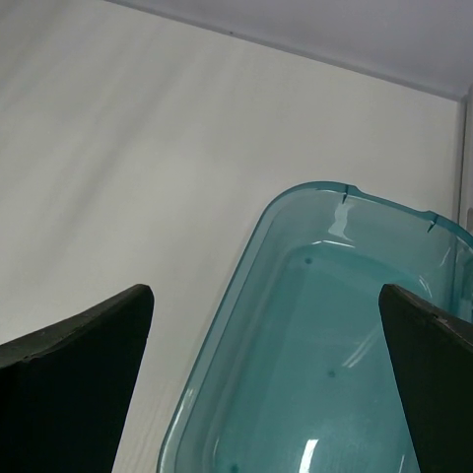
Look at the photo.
the teal bin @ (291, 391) separation from fingertips (inches): 11.5
